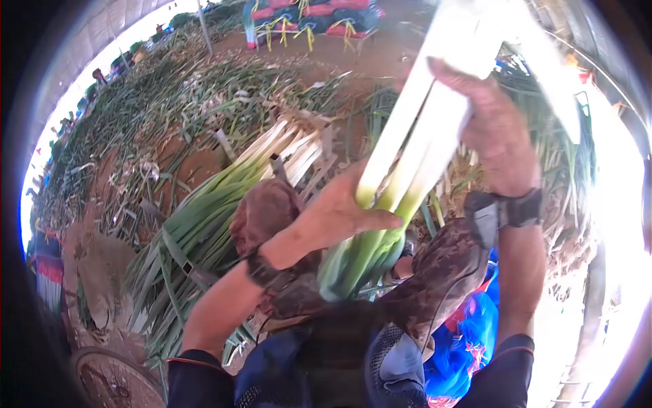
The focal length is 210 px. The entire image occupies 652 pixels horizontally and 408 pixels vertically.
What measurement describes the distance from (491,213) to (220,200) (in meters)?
0.637

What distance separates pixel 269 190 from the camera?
1.380 ft

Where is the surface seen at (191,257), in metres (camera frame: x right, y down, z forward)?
(-0.398, 0.133, 0.441)

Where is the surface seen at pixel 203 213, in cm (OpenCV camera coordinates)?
(-38.4, 1.6, 49.4)

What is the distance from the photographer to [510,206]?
0.163 meters

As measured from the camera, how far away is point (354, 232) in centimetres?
23.5

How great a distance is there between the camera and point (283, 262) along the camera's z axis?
0.772 ft

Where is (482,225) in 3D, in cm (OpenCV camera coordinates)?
(14.5, 1.9, 17.8)

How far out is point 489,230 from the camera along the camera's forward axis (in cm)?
18.0

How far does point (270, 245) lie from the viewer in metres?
0.231

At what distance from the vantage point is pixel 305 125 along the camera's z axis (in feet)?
2.609

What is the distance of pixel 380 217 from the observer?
0.799 feet

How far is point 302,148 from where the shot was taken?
756 mm
